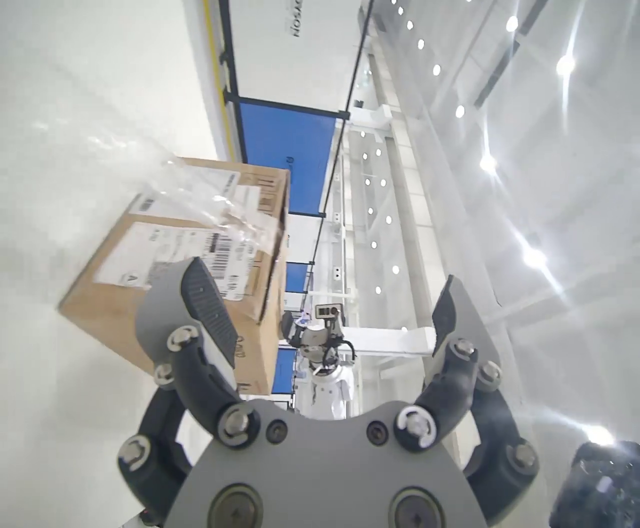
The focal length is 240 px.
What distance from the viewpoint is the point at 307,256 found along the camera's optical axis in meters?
4.41

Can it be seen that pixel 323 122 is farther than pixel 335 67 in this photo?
Yes

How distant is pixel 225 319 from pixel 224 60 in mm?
2659

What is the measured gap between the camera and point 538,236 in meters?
4.03

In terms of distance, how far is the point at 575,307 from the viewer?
3407mm

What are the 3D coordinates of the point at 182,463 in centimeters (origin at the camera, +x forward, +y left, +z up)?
(6.8, 4.4, -6.1)

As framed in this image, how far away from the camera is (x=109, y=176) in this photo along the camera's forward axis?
219 millimetres

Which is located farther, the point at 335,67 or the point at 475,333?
the point at 335,67

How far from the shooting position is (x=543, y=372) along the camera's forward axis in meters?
3.74

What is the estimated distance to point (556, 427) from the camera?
3.41 m

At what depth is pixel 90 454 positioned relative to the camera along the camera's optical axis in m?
0.22

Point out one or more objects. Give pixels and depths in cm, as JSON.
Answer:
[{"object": "box", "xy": [100, 294], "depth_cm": 18.7}]

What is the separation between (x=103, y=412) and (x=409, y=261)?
6.60 metres

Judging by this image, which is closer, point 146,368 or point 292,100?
point 146,368

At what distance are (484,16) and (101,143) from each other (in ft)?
24.96

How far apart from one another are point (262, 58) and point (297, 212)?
1.84 m

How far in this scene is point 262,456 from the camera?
0.180 feet

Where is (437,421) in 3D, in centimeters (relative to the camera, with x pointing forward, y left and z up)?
(6.2, -2.9, -4.2)
